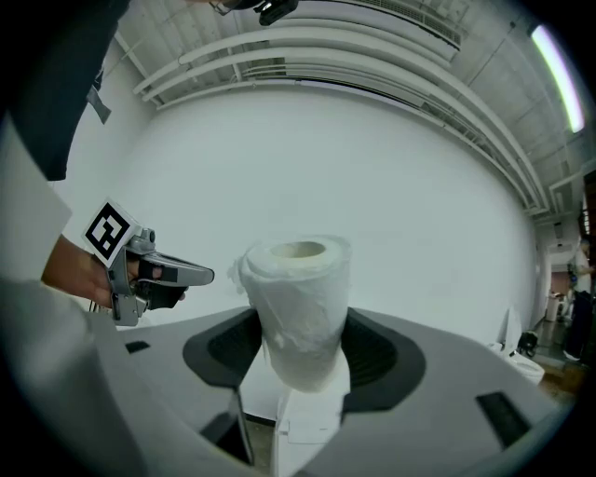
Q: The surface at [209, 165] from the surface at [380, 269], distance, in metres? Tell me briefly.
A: The surface at [380, 269] lies at a distance from the surface at [209, 165] of about 1.187 metres.
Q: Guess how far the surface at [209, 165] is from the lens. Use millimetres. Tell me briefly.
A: The estimated depth of the surface at [209, 165] from the camera is 758 millimetres.
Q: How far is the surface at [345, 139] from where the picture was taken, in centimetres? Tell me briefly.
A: The surface at [345, 139] appears at a camera distance of 77.9 centimetres.
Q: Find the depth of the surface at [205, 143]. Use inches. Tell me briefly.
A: Seen from the camera, the surface at [205, 143] lies at a depth of 31.3 inches.
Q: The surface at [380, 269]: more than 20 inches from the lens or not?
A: yes
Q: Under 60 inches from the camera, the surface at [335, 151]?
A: yes
